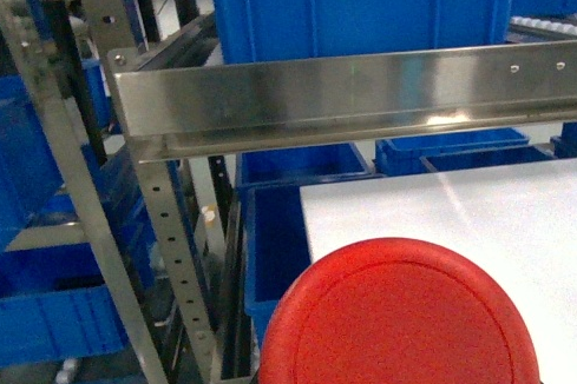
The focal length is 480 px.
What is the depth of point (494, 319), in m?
0.068
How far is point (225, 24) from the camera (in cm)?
49.4
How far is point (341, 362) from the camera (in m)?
0.067
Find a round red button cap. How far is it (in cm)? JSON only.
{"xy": [400, 365], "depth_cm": 6.7}
